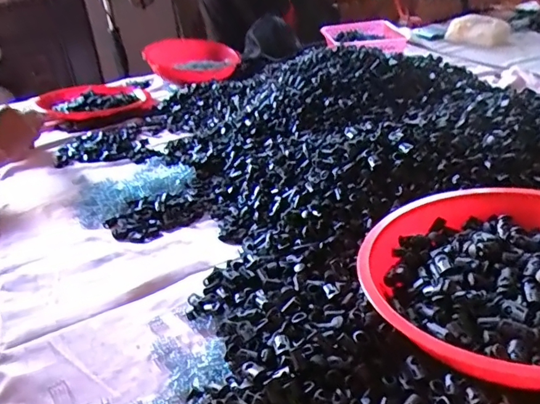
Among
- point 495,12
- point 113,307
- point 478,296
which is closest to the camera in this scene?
point 478,296

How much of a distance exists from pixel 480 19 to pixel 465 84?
32.08 inches

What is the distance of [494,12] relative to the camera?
1.959 m

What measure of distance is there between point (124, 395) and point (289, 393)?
16.0cm

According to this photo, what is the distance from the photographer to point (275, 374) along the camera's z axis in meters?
0.380

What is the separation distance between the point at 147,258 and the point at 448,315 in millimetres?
369

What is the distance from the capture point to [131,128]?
98.5 centimetres

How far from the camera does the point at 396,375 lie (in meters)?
0.367

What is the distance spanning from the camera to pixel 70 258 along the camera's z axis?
0.608 m

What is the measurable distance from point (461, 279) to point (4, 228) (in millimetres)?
618

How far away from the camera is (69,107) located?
105.1cm

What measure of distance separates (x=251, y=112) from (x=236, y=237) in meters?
0.292

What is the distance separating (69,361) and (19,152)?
56.4cm

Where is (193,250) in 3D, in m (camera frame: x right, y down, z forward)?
(-0.100, 0.063, 0.607)

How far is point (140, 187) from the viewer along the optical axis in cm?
71.6

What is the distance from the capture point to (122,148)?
0.883 metres

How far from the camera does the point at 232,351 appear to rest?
0.416 meters

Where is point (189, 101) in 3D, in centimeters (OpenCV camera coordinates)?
(-18.0, -22.4, 104.5)

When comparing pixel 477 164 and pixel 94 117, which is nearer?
pixel 477 164

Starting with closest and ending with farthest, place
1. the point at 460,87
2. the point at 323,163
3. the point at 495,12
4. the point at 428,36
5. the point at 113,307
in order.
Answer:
1. the point at 113,307
2. the point at 323,163
3. the point at 460,87
4. the point at 428,36
5. the point at 495,12

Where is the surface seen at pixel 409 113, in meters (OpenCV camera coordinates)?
(0.215, -0.137, 0.719)

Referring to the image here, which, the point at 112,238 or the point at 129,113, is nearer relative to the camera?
the point at 112,238

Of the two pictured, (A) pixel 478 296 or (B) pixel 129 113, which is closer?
(A) pixel 478 296
